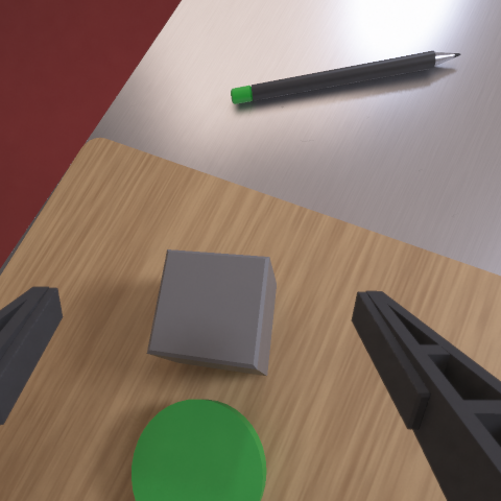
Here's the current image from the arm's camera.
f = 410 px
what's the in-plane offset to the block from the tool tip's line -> right by 0.3cm; down by 2.7cm
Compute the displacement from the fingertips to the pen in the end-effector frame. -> right by 6.9cm; up by 4.6cm; forward by 14.4cm
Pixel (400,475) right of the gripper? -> yes
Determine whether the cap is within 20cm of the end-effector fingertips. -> yes
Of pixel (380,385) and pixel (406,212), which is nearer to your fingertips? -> pixel (380,385)
